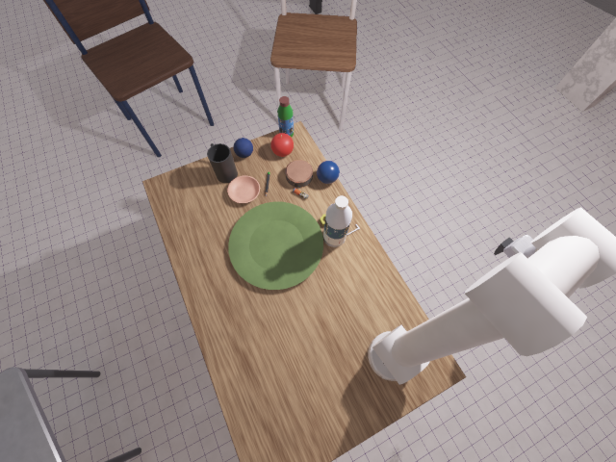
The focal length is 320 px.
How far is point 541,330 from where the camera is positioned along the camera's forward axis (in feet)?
1.151

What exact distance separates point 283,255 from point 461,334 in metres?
0.532

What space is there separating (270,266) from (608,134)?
96.06 inches

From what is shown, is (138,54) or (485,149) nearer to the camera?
(138,54)

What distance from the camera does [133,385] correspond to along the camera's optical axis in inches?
55.99

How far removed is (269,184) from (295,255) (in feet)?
0.827

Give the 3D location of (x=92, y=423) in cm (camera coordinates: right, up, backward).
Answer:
(-91.4, -81.6, -136.1)

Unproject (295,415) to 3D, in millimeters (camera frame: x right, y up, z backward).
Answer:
(-28, -427, -743)

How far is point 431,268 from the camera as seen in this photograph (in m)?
1.663

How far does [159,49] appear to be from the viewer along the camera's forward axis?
165.7 centimetres

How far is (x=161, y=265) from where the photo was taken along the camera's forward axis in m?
1.655

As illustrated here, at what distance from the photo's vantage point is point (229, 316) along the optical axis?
2.738 feet

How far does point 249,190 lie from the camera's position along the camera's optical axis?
989 mm

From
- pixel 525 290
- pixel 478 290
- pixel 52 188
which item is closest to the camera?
pixel 525 290

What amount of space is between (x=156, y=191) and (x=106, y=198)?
3.501 feet

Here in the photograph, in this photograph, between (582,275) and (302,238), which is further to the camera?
(302,238)

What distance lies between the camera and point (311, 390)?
0.765 m
